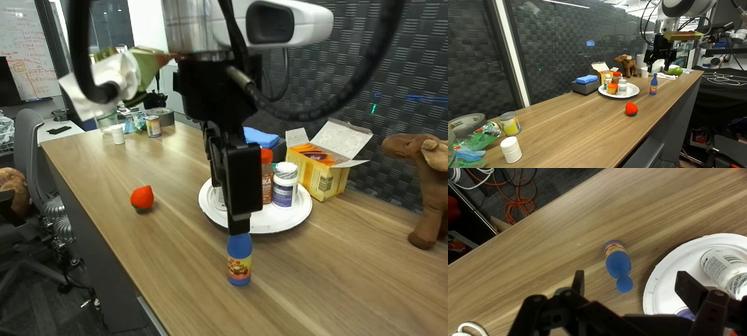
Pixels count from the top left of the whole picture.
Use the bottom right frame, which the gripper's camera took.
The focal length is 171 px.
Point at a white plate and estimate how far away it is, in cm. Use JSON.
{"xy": [665, 289], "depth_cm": 30.4}
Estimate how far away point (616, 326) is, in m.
0.078
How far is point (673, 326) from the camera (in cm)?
8.8
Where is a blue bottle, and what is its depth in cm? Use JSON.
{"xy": [618, 263], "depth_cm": 20.2}
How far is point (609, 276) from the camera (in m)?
0.296
